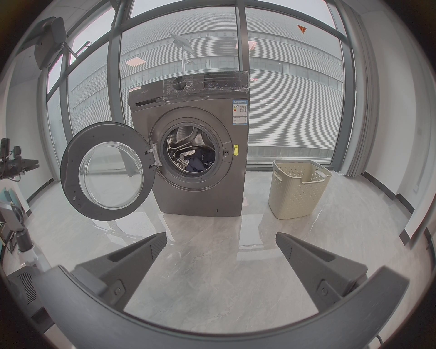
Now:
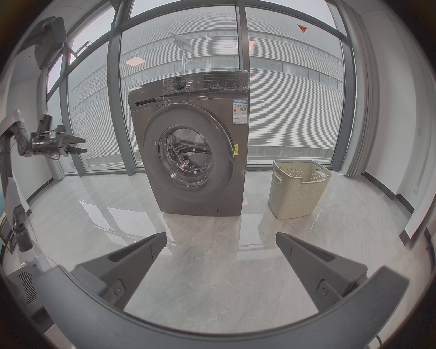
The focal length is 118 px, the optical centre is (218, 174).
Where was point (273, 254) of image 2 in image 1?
[273, 255]
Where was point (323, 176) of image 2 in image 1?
[322, 176]
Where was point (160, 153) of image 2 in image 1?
[160, 154]
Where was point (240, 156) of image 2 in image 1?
[240, 156]
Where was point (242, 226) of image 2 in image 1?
[242, 226]
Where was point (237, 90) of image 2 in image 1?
[236, 91]
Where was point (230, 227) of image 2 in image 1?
[230, 227]
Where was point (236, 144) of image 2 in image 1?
[236, 145]
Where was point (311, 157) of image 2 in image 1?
[311, 157]
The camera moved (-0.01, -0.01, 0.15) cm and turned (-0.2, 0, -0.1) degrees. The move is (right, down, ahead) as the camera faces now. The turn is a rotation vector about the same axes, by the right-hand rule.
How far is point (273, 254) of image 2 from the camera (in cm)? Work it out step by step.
In image 1: (273, 255)
Lens distortion: too large to triangulate
Depth by eye ≈ 52.4 cm
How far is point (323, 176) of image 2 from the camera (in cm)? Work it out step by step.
In image 1: (322, 176)
Lens distortion: too large to triangulate
Depth by eye ≈ 65.7 cm
